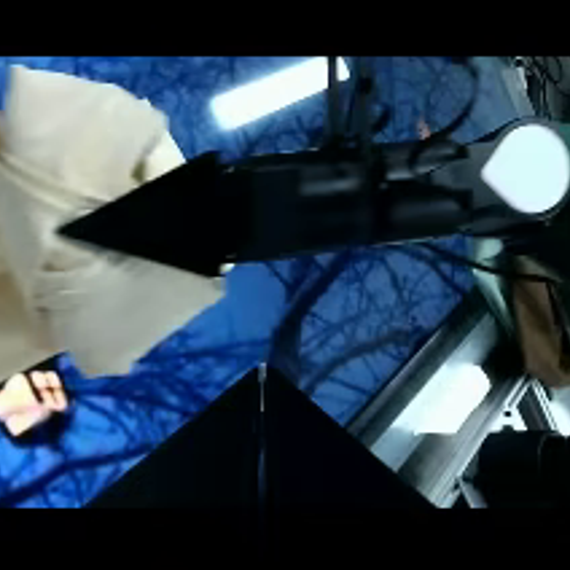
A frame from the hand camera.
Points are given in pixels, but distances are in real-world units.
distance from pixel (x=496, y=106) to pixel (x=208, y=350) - 27.9 in
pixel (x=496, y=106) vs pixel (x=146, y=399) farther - Pixel (x=496, y=106)
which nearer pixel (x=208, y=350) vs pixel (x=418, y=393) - Pixel (x=208, y=350)
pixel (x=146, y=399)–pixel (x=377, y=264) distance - 13.6 in
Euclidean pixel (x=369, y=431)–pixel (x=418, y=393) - 3.3 in
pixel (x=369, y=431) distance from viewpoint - 26.7 in
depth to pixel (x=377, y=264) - 29.8 in
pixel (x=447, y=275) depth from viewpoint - 33.6 in
